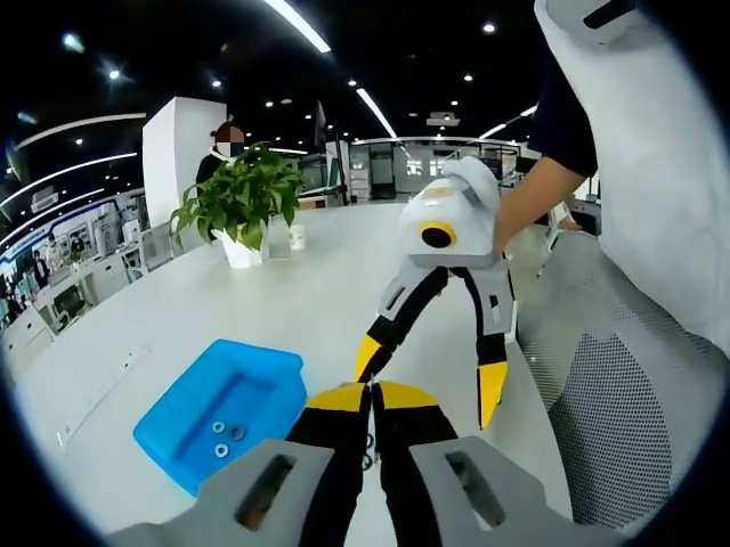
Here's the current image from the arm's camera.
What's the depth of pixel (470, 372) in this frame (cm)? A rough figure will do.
about 24cm
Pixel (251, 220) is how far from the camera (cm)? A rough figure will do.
about 54cm
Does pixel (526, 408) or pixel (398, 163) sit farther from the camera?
pixel (398, 163)
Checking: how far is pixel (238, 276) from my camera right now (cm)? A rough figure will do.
about 58cm
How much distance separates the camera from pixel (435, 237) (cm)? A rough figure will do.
about 17cm
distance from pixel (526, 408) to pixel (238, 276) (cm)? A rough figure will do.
about 66cm
